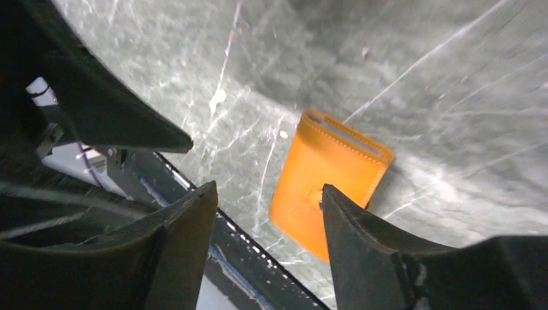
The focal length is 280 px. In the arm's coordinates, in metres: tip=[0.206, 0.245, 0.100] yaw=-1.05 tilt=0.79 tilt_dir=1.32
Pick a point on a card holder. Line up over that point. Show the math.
Card holder: pixel (335, 157)
Spot straight below the gripper: (325, 155)
Offset right in the image ≈ 0.008 m
Offset up in the image ≈ 0.000 m
Image right, in the arm's axes = (cos(yaw), sin(yaw)) = (cos(-1.05), sin(-1.05)) = (0.498, -0.867)
Image up, in the arm's axes = (-sin(yaw), cos(yaw)) = (0.867, 0.498)
Move = offset right × image right + offset up × image up = 0.008 × (0.498, -0.867) + 0.000 × (0.867, 0.498) = (0.004, -0.007) m
Goal = tip + move = (0.206, 0.245) + (0.004, -0.007) = (0.210, 0.238) m
Length of the move = √(0.004² + (-0.007)²) = 0.008 m
Already lined up (within 0.02 m)? 0.008 < 0.02, so yes
